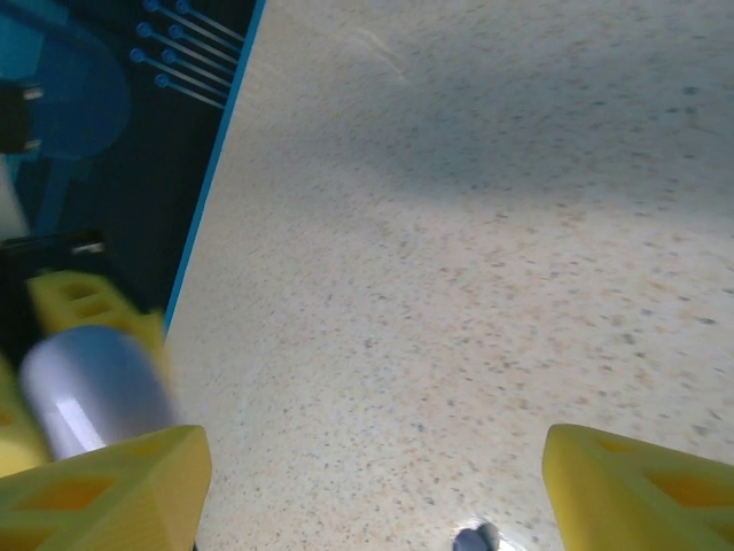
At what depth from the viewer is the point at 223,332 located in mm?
513

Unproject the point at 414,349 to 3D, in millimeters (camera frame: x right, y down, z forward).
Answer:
(28, 42, 275)

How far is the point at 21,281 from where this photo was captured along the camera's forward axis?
14.6cm

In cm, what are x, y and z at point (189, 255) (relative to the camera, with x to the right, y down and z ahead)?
(-26.9, -3.7, 67.3)

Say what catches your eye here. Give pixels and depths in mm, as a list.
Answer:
- case [91,385]: 98 mm

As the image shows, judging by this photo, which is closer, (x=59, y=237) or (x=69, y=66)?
(x=59, y=237)

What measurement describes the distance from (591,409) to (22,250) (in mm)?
227

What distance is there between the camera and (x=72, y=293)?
0.476 ft

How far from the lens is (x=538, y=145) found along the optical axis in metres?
0.24

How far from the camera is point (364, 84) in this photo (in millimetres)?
385

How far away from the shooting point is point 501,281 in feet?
0.78

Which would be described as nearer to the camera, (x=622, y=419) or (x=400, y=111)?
(x=622, y=419)

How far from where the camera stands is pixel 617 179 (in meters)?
0.20

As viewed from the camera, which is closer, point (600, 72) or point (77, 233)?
point (77, 233)

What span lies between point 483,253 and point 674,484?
0.19 metres

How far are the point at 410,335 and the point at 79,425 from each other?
204 millimetres

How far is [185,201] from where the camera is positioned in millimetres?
723
